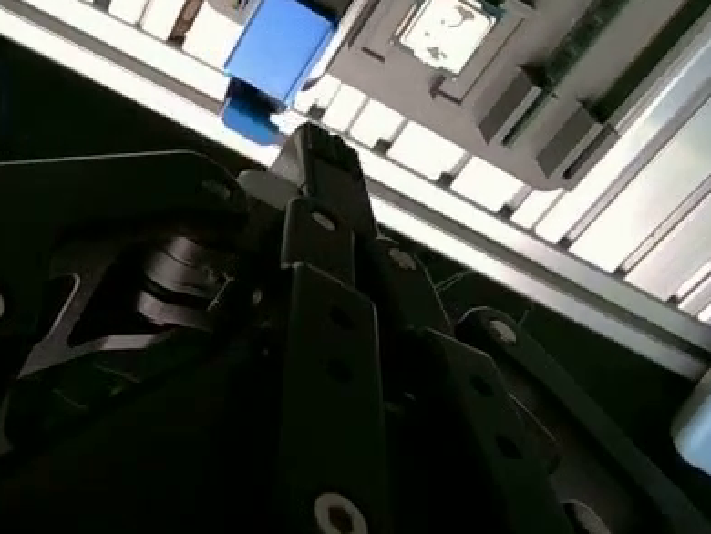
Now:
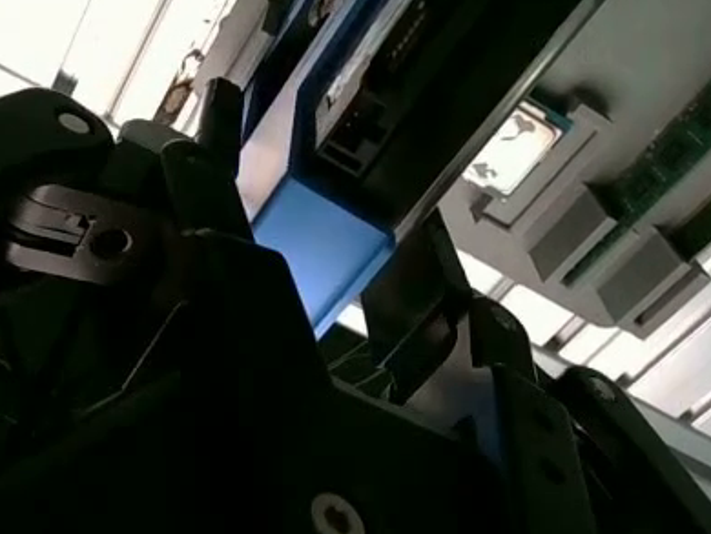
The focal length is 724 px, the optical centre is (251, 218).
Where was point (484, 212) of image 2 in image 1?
[439, 90]
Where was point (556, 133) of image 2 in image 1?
[492, 21]
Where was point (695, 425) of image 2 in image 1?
[627, 279]
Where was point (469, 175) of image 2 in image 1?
[424, 57]
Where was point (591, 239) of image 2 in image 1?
[522, 105]
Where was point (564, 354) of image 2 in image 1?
[515, 219]
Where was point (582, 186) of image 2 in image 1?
[517, 68]
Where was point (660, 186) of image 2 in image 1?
[573, 59]
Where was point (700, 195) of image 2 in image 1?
[613, 73]
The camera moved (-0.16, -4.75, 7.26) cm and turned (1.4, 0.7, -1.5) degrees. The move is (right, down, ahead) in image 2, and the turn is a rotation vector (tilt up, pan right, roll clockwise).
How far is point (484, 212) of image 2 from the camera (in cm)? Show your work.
Match in image 1: (439, 90)
Lens distortion: small
Without the rotation = (439, 90) rotated by (-1.4, -0.7, 1.5) degrees = (432, 113)
Disparity in y = 113 - 212 = -99 px
Pixels from centre = 113 - 218 = -105 px
Depth = (focal length * move down - pixels from centre * move ahead) / disparity = (724 * (-4.75) - (-105) * 7.26) / (-99) = (-3439 - (-762.3)) / (-99) = -2676.7 / (-99) = 27.0 cm
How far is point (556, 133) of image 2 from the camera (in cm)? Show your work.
Match in image 1: (492, 21)
Lens distortion: small
Without the rotation = (492, 21) rotated by (-1.4, -0.7, 1.5) degrees = (486, 47)
Disparity in y = 47 - 133 = -86 px
Pixels from centre = 47 - 218 = -171 px
Depth = (focal length * move down - pixels from centre * move ahead) / disparity = (724 * (-4.75) - (-171) * 7.26) / (-86) = (-3439 - (-1241.46)) / (-86) = -2197.54 / (-86) = 25.6 cm
